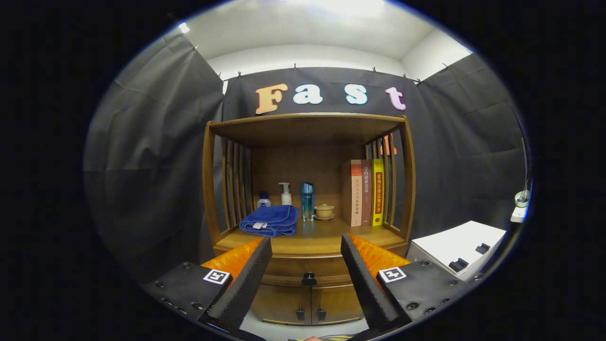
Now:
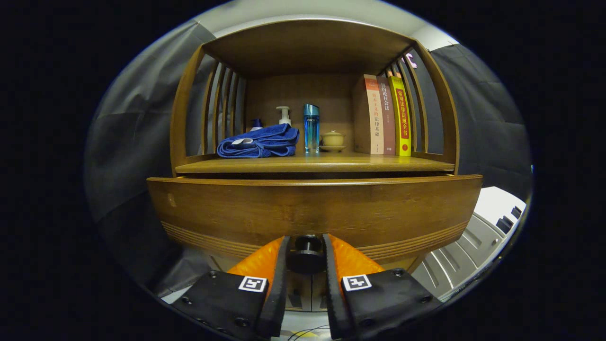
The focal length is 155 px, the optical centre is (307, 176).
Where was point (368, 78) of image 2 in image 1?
[353, 163]
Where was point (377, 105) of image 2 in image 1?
[359, 190]
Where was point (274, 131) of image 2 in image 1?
[282, 216]
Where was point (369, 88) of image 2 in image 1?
[353, 174]
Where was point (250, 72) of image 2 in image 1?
[254, 145]
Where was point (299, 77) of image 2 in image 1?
[297, 150]
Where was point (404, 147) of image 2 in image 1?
[377, 219]
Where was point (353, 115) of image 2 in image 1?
[341, 186]
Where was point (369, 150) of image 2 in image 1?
[350, 223]
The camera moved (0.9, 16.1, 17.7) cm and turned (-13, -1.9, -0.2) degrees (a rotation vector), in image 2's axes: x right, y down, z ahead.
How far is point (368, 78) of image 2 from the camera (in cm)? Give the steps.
In image 1: (353, 163)
Lens distortion: too large to triangulate
Estimated depth ≈ 34.4 cm
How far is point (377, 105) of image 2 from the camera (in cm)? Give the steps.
In image 1: (359, 190)
Lens distortion: too large to triangulate
Estimated depth ≈ 36.3 cm
